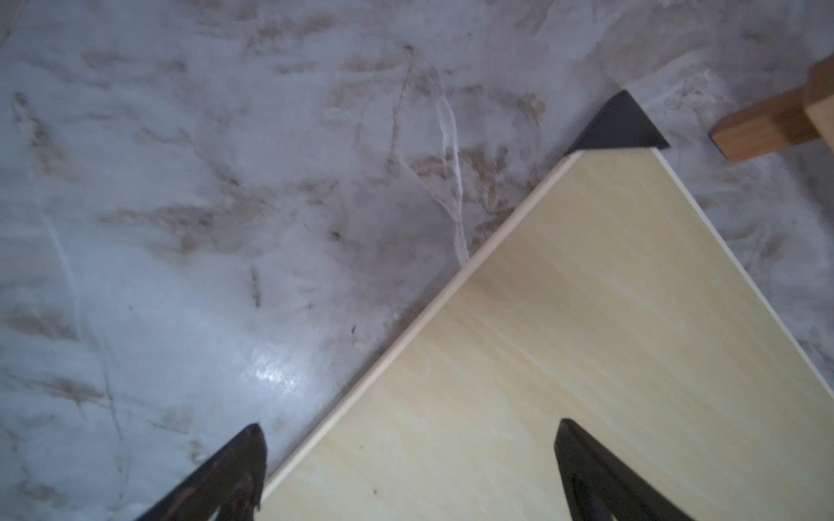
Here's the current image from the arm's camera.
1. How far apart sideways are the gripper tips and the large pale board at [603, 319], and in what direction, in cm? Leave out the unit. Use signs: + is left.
-9.8
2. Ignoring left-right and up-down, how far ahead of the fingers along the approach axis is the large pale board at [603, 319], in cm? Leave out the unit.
6.1
